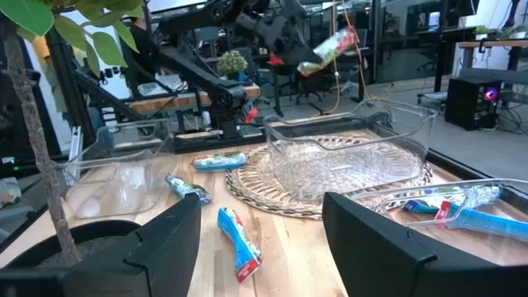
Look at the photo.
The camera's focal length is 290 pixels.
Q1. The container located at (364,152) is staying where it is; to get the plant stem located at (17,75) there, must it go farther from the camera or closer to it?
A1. farther

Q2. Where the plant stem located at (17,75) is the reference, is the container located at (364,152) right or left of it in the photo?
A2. right

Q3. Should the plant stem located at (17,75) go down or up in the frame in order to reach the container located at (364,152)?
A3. down

